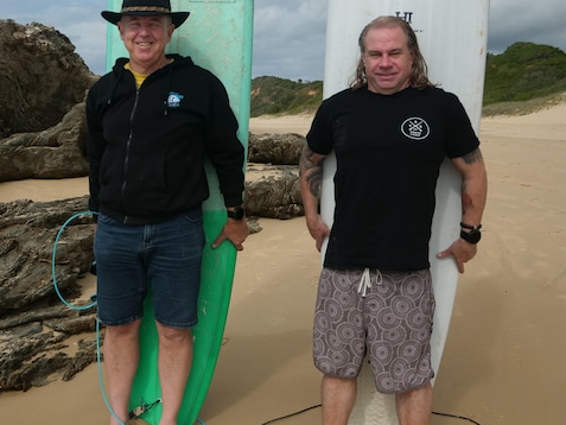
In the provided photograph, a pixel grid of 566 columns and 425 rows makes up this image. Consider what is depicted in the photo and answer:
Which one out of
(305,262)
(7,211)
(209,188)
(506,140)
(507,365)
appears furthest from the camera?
(506,140)

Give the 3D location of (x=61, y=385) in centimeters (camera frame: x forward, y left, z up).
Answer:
(315, 124, -97)

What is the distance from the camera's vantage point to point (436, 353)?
287 cm

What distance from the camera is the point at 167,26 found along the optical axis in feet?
8.24

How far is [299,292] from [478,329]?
1.33m

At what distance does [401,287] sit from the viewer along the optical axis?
2.33 m

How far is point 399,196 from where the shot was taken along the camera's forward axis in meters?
2.25

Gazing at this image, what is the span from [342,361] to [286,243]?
10.8 ft

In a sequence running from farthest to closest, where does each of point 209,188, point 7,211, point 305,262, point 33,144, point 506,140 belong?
1. point 506,140
2. point 33,144
3. point 305,262
4. point 7,211
5. point 209,188

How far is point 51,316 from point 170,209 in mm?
1777

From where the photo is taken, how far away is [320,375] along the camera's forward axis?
351 centimetres

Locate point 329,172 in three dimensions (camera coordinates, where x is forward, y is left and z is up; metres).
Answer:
(2.75, -0.21, 0.18)

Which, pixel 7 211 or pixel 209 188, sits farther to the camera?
pixel 7 211

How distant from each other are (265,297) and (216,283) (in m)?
1.71

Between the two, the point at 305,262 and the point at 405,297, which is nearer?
the point at 405,297

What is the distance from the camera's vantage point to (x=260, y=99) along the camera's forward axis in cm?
4913

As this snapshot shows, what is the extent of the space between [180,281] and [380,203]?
36.4 inches

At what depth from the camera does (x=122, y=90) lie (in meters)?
2.46

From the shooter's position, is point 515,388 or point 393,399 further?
point 515,388

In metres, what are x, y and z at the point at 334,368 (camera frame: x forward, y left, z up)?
(2.39, -0.20, -0.63)

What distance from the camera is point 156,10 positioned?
235 centimetres

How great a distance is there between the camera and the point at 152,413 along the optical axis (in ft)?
9.56

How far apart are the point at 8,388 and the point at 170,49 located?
2.04 metres
